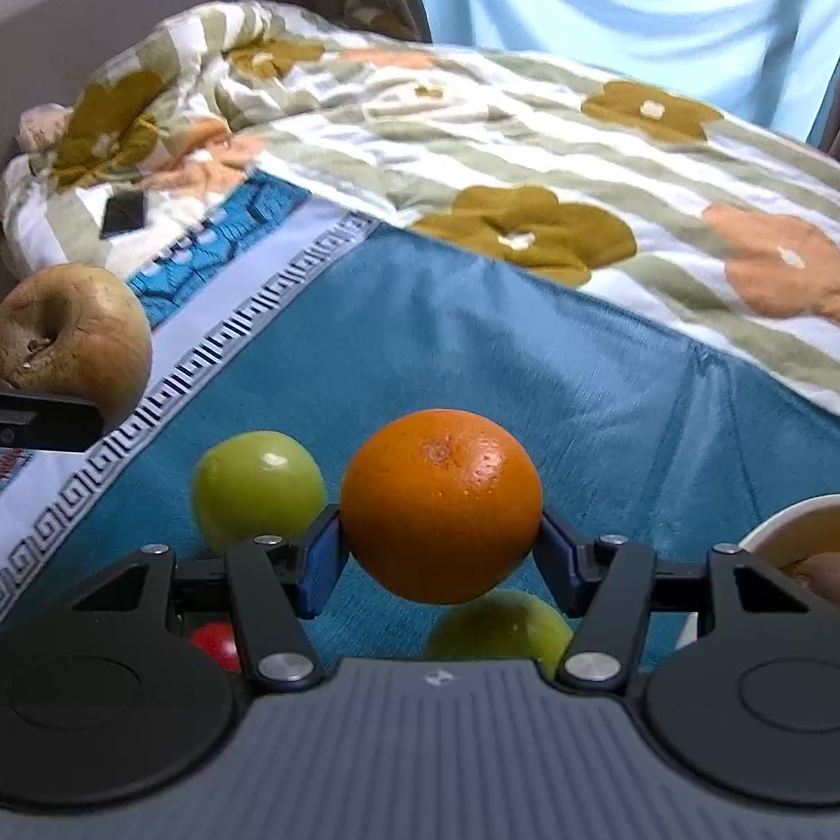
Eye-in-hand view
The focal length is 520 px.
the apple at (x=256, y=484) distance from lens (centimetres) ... 18.0
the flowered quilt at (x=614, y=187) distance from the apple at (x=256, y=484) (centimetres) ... 70.9
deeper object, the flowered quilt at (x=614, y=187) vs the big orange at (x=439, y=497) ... flowered quilt
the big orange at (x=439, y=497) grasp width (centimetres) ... 4.9
